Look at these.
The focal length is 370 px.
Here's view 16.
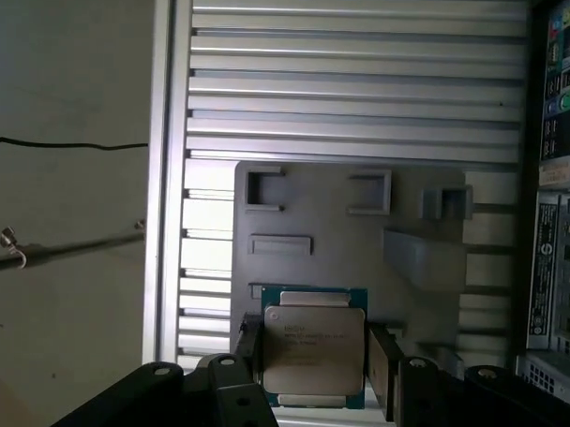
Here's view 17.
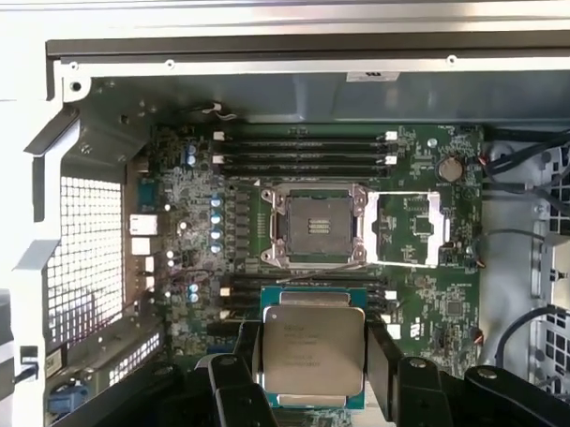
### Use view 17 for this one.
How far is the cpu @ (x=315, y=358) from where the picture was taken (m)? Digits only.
0.155

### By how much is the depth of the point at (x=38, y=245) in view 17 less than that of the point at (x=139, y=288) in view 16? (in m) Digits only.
1.026

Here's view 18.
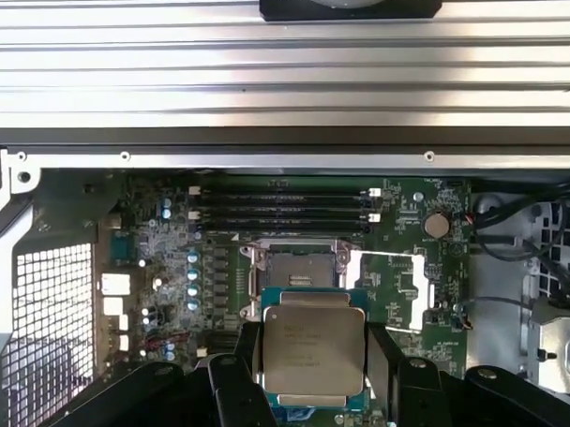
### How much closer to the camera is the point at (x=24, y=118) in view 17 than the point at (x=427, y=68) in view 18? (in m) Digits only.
0.139

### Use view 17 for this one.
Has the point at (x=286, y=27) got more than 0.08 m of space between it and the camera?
yes

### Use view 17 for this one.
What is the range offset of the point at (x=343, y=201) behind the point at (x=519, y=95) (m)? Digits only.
0.077

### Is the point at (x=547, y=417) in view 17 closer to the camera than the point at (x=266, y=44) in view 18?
yes

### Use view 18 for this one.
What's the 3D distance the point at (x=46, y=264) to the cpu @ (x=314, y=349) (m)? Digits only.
0.189

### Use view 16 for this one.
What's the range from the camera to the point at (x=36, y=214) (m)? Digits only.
1.246

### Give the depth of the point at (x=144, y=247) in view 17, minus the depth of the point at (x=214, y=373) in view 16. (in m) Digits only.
0.208

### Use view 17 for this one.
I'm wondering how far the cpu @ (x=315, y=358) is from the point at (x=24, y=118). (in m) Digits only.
0.190

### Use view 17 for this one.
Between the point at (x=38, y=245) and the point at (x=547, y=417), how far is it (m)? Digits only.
0.231

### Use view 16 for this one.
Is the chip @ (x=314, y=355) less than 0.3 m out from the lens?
yes

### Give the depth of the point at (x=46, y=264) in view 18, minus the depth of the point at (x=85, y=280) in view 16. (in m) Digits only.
-1.001

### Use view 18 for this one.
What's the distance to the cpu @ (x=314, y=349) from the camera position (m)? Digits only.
0.155

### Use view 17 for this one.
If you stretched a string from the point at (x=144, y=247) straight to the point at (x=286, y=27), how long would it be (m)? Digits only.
0.215

